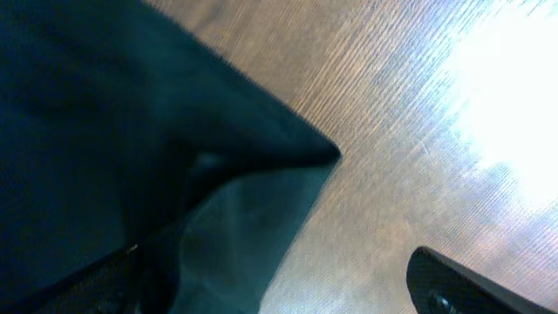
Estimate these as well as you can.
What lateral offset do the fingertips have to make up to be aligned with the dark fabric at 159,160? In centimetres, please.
left 8.6
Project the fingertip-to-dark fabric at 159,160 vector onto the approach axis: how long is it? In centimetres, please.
11.5
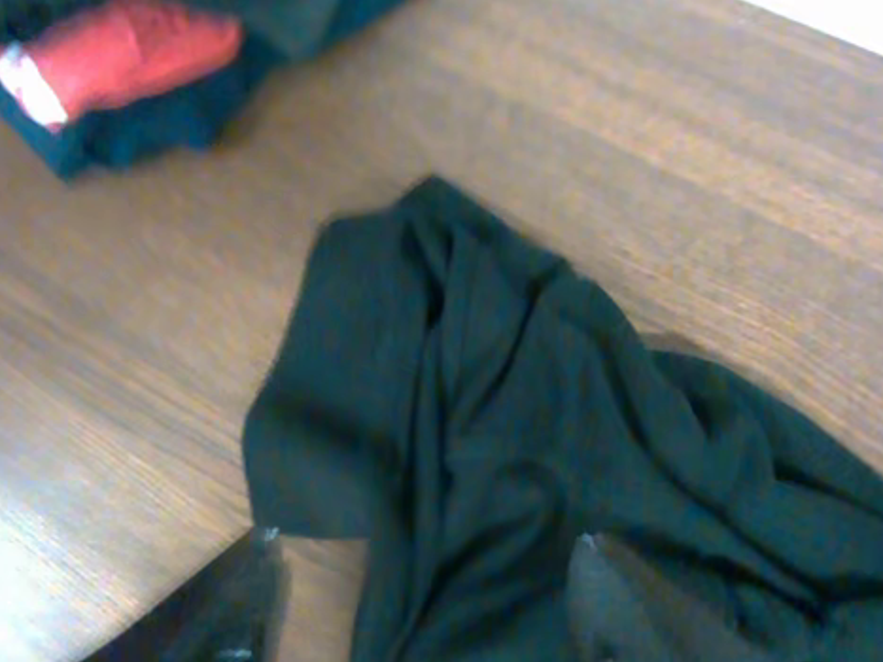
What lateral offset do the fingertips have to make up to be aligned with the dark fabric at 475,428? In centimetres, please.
right 2.2
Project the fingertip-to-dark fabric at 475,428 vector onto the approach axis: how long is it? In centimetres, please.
16.7
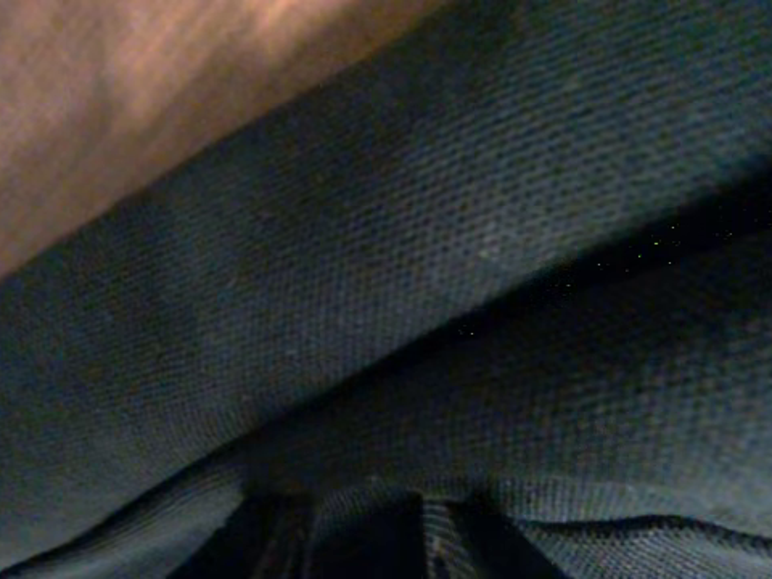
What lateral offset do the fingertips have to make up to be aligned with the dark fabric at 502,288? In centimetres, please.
right 1.9
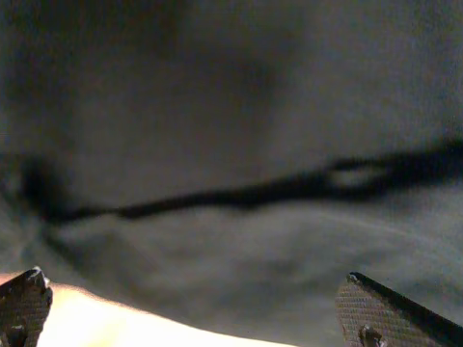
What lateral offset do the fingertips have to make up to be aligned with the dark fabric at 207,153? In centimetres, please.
right 1.0
